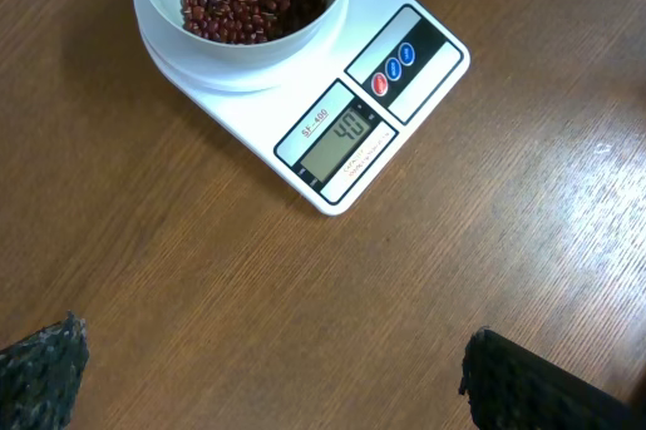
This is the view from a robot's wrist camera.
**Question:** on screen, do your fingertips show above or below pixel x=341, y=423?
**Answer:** above

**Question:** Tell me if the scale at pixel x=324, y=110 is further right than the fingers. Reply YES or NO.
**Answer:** YES

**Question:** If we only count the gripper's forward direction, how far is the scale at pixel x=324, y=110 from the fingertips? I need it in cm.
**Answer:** 20.3 cm

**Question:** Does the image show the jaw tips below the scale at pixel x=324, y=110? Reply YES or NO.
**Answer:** YES

